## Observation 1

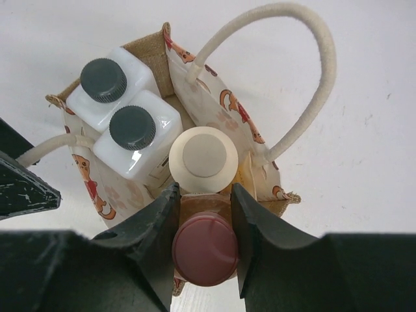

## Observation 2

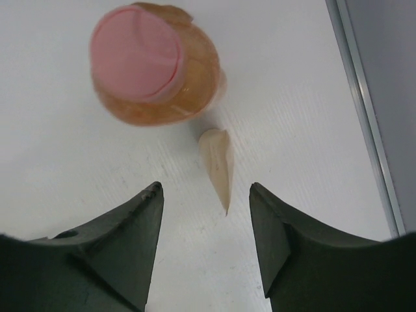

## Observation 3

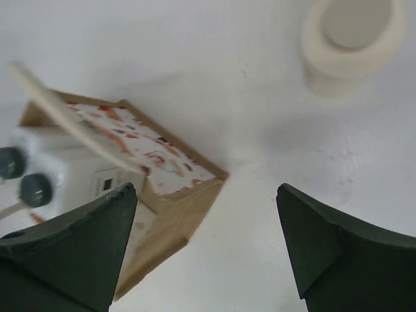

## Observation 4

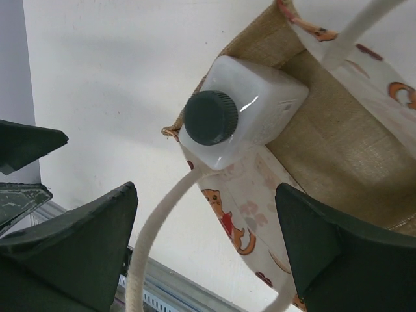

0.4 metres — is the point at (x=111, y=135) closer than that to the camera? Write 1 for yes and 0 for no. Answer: 0
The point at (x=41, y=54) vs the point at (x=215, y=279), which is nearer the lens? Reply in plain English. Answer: That's the point at (x=215, y=279).
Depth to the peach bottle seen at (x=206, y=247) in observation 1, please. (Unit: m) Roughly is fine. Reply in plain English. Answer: It's 0.11 metres away.
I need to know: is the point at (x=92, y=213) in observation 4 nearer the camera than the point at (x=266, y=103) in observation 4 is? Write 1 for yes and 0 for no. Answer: 1
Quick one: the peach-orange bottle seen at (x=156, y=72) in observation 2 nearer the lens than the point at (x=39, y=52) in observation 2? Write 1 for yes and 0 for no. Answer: 1
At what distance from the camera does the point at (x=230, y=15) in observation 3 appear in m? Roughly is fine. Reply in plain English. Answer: About 0.34 metres.
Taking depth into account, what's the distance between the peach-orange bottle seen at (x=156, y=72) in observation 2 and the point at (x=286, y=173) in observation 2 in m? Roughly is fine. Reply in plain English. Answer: Close to 0.25 metres.
